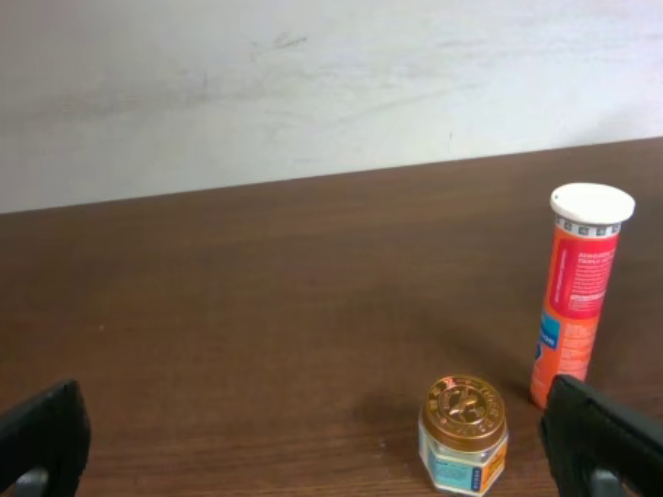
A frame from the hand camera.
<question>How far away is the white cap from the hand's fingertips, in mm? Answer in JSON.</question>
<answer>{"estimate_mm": 183}</answer>
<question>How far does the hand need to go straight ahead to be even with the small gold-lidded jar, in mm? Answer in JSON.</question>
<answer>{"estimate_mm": 91}</answer>
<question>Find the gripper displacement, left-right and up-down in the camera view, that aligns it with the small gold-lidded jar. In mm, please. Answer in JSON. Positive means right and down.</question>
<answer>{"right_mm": 67, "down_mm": 102}</answer>
